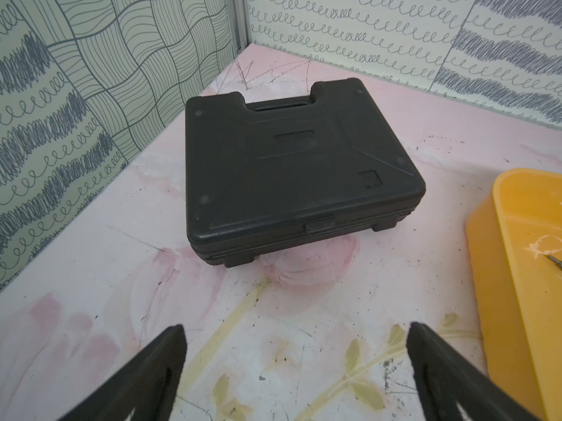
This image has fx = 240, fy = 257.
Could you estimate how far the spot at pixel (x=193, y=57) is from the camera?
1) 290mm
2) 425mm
2) 425mm
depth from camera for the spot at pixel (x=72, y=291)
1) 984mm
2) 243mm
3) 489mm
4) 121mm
2) 243mm
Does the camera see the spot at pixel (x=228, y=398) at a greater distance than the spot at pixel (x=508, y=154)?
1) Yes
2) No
2) No
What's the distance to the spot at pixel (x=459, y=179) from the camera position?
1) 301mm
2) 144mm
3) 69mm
1) 301mm
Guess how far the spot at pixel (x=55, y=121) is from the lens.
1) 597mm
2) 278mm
2) 278mm
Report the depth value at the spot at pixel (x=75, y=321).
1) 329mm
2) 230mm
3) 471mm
2) 230mm
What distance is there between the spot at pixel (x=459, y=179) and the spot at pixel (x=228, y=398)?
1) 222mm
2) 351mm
2) 351mm
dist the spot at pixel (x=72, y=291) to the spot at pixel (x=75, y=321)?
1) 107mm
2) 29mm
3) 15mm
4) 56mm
2) 29mm
